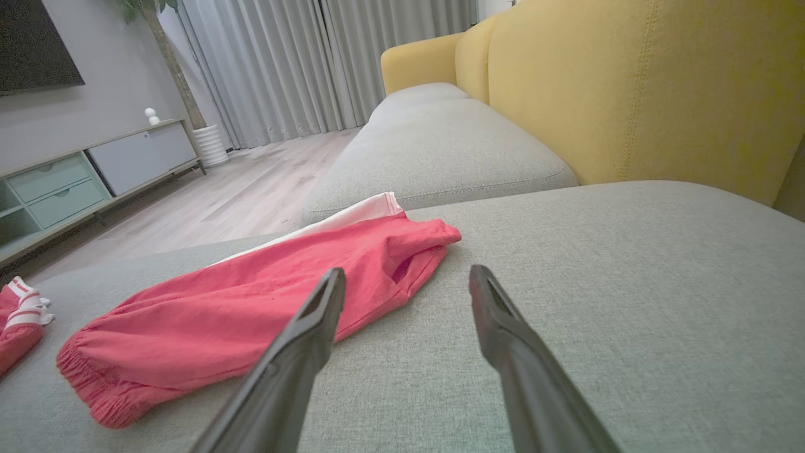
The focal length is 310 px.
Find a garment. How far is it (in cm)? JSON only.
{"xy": [183, 338], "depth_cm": 20.5}
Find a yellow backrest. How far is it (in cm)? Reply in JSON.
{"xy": [649, 85], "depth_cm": 43.6}
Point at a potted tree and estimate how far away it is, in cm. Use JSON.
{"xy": [214, 156], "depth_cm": 296.1}
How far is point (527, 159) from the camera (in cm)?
61.2
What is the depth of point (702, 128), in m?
0.446
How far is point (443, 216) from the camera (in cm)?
38.3
